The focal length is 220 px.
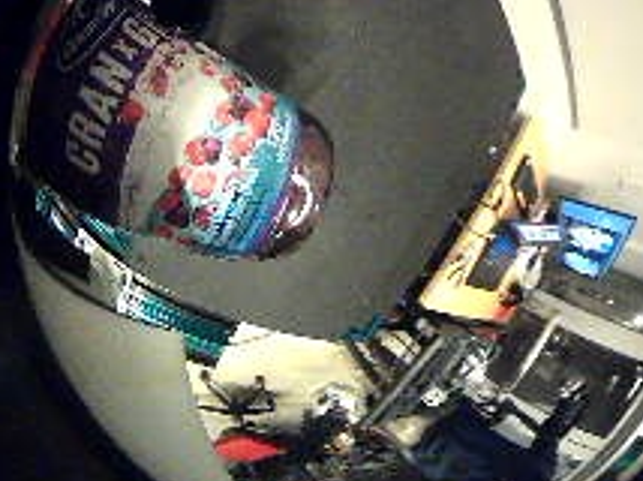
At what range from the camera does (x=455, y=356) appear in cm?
71.4

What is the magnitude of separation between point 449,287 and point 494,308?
22.02 inches

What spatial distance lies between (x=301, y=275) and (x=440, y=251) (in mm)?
1114

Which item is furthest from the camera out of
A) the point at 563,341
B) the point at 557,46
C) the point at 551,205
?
the point at 563,341

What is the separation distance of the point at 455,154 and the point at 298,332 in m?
0.47

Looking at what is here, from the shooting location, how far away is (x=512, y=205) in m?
0.59

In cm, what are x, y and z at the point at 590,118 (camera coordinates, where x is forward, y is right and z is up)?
(29.0, 79.6, 30.3)

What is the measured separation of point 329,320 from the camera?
0.46m

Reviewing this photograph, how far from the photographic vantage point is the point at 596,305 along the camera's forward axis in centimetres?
157.0

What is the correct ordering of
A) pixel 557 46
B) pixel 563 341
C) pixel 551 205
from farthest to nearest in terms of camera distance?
pixel 563 341 > pixel 551 205 > pixel 557 46

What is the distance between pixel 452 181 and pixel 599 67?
1.750ft

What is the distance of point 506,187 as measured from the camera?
0.53m

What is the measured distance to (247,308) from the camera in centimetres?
38.9

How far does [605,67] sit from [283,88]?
2.471 ft

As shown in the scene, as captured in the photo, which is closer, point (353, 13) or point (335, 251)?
point (353, 13)

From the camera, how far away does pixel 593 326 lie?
3.308 ft

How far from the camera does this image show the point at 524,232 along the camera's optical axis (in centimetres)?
58.8

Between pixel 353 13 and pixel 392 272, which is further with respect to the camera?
pixel 392 272

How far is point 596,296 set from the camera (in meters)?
1.59

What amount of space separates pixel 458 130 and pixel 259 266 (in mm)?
440

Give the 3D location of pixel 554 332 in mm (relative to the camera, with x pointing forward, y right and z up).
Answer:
(1787, 2419, -1392)

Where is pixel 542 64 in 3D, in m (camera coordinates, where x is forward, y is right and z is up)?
(0.287, 0.582, 0.453)
